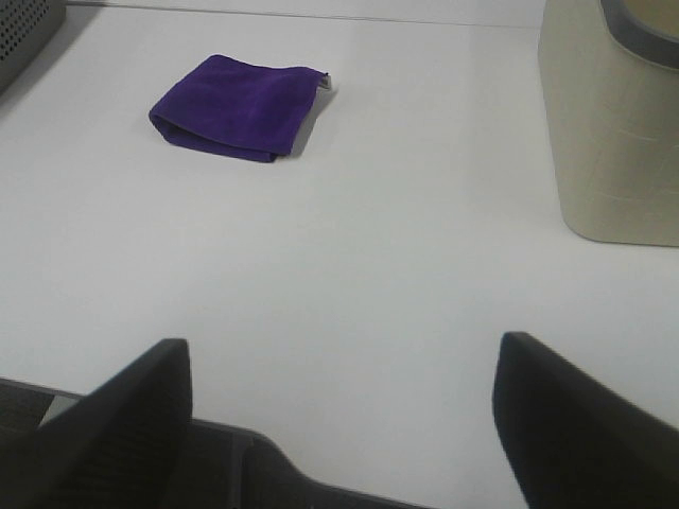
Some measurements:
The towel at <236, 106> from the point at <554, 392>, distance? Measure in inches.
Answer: roughly 22.7 inches
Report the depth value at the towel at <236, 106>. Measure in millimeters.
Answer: roughly 619 millimeters
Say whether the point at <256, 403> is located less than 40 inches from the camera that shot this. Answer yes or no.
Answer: yes
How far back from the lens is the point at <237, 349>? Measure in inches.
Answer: roughly 18.1 inches
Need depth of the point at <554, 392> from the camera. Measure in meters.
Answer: roughly 0.092 meters
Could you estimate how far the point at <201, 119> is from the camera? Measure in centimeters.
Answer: roughly 60.8 centimeters
